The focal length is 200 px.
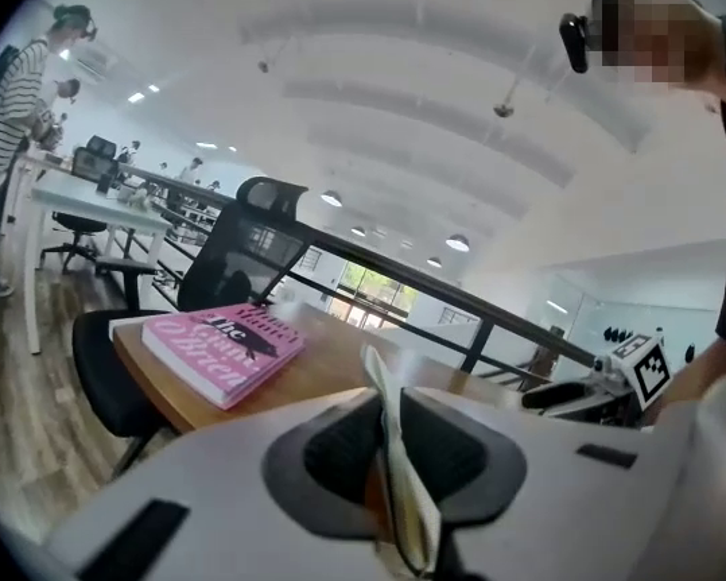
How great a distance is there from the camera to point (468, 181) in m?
3.499

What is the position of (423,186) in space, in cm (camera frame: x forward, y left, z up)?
(436.6, -139.8, 248.4)

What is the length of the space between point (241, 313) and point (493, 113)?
3606 millimetres

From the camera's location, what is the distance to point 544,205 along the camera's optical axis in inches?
108.79

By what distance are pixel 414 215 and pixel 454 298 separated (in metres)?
5.516

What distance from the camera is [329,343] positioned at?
1.633 ft

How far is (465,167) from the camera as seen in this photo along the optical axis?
3201 millimetres

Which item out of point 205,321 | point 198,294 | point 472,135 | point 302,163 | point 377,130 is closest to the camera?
point 205,321

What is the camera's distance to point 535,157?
2.146m

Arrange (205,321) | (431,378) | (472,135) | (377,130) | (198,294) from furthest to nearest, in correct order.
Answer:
1. (377,130)
2. (472,135)
3. (198,294)
4. (431,378)
5. (205,321)

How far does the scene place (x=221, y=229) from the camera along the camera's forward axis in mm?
778

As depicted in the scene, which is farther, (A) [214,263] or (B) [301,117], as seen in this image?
(B) [301,117]

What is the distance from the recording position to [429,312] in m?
7.400

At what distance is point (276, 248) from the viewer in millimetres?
714

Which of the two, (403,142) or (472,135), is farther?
(403,142)

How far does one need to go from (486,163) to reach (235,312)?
4150 mm

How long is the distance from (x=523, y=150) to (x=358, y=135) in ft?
10.243

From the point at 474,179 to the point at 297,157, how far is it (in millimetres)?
4413

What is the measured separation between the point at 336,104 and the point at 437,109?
1880mm

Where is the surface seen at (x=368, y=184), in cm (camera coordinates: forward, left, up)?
(524.4, -10.4, 294.9)

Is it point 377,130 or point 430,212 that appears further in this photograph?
point 430,212

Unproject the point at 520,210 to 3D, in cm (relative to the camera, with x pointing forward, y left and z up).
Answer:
(338.4, -329.6, 171.4)

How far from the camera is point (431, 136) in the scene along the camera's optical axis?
2912 mm
